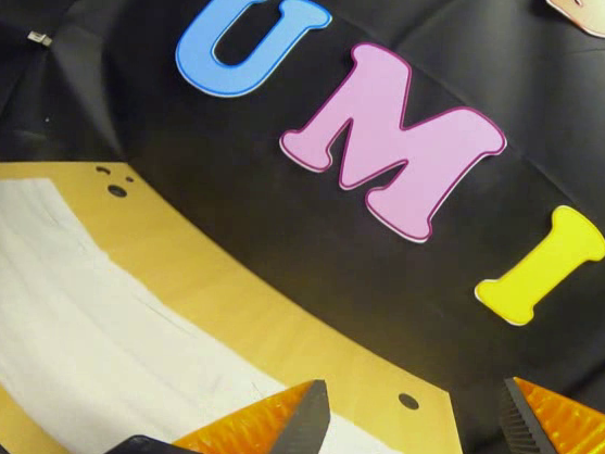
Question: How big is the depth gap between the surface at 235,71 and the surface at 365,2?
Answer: 10.6 cm.

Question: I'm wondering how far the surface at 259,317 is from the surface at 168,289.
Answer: 19.6 cm.

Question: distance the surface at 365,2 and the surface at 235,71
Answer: 31.6 cm.

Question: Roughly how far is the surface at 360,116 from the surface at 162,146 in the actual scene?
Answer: 50.3 cm.

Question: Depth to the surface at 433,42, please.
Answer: 55.3 cm.

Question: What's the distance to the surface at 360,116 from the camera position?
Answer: 62.8 cm.

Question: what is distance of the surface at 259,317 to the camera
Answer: 68.7 cm.

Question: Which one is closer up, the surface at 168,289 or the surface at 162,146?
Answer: The surface at 168,289.

